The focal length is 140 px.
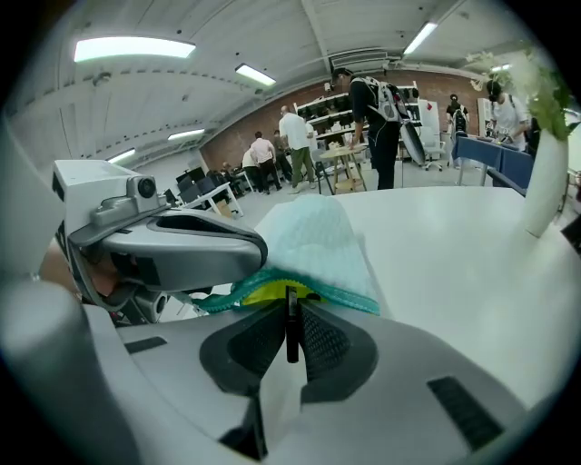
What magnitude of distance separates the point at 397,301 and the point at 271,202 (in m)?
2.99

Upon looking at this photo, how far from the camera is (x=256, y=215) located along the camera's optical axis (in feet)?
8.71

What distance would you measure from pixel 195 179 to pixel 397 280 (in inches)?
245.92

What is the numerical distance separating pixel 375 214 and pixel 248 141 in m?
5.11

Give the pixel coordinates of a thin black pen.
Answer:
[290,324]

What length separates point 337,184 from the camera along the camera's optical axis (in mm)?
1837

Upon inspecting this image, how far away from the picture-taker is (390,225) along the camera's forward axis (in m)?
0.21

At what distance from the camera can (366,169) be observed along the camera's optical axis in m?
2.91

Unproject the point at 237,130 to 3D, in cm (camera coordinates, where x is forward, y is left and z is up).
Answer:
(385.9, 184.4, 344.3)

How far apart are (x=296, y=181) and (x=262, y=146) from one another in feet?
4.31

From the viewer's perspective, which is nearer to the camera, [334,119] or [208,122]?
[334,119]

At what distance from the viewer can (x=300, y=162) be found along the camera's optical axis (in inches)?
97.68

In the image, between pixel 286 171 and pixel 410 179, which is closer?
pixel 410 179

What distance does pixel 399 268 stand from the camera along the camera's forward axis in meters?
0.14

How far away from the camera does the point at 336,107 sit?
249.2cm

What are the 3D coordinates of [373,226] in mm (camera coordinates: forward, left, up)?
(223, -145, 10)

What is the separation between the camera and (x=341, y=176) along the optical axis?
2.44 meters

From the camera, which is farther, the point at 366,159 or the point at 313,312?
the point at 366,159
